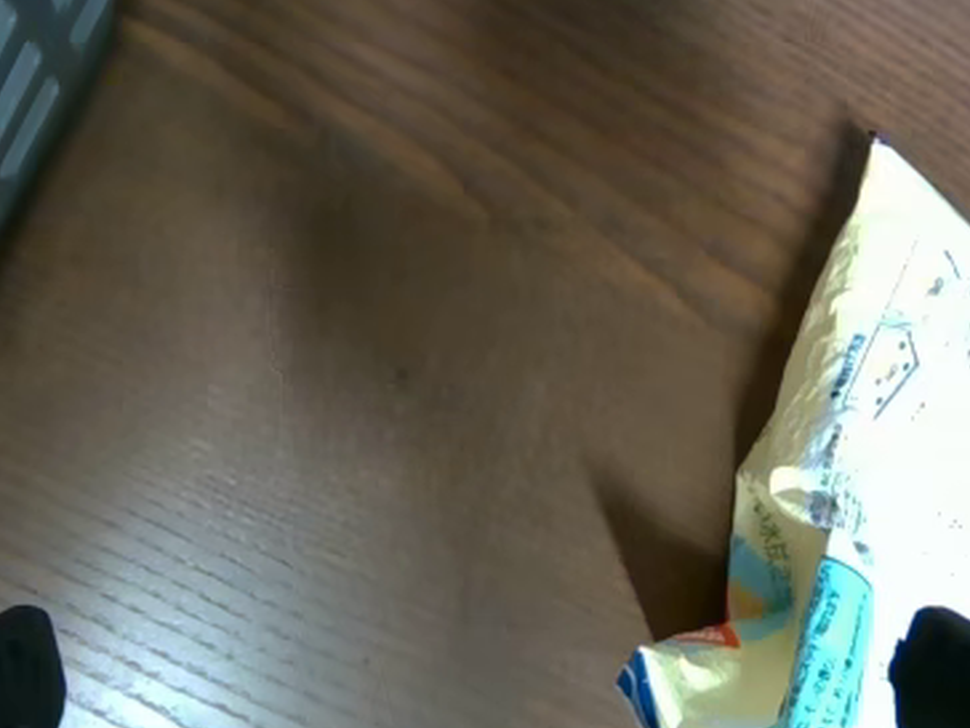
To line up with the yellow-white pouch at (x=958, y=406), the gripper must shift right.
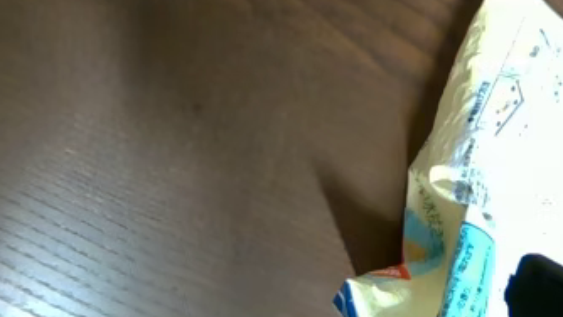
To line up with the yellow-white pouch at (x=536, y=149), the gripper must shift right.
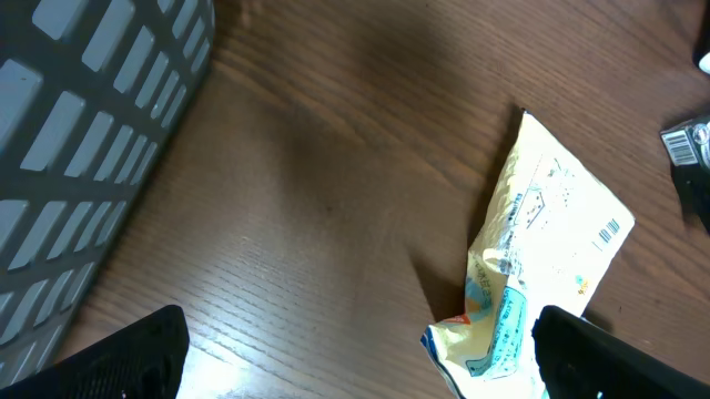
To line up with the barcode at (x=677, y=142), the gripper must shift right.
